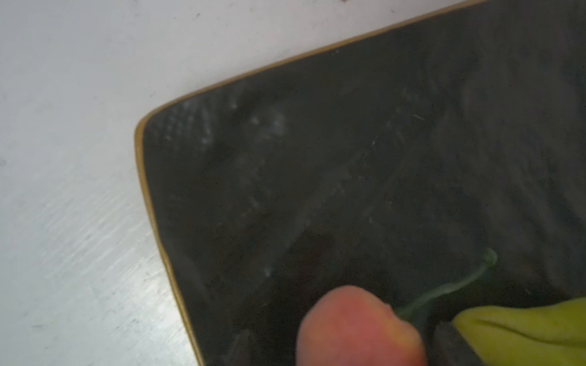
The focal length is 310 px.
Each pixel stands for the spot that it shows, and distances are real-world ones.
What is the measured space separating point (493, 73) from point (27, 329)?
8.00 inches

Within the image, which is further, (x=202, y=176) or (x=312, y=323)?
(x=202, y=176)

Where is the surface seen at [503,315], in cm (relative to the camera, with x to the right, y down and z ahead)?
(7.5, 4.4, 10.7)

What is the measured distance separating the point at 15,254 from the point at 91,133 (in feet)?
0.166

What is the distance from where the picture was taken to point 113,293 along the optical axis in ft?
0.423

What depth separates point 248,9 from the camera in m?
0.133

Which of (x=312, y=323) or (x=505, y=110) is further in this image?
(x=505, y=110)

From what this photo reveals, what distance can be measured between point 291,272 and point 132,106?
0.291 feet

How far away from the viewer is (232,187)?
114 mm

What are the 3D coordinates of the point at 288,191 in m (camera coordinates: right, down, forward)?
(-0.001, 0.003, 0.114)

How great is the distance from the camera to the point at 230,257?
11.3 centimetres

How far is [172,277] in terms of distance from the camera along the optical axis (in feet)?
0.376

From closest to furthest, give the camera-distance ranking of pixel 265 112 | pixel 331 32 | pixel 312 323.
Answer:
1. pixel 312 323
2. pixel 265 112
3. pixel 331 32

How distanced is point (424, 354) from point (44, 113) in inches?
6.24

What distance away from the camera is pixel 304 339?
0.095 meters

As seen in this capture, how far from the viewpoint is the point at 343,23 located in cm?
13.4

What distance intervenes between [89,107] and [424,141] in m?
0.133

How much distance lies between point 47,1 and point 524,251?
0.212m

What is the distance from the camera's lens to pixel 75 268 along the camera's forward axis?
0.424 feet

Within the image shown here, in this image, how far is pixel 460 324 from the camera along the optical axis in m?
0.110

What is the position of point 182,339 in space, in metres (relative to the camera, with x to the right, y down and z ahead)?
(-0.042, 0.057, 0.129)

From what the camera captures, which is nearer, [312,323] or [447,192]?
[312,323]

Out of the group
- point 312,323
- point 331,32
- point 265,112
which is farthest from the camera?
point 331,32
